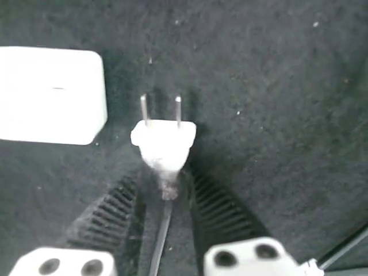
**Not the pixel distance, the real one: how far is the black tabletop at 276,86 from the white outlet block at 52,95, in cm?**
7.9 centimeters

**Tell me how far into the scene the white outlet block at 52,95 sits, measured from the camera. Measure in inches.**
3.3 inches

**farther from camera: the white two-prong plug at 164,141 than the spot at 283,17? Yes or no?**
Yes

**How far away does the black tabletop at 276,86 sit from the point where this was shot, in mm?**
99 millimeters

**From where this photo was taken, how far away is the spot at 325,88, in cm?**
9.8 centimeters

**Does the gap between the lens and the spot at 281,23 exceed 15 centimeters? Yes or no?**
No

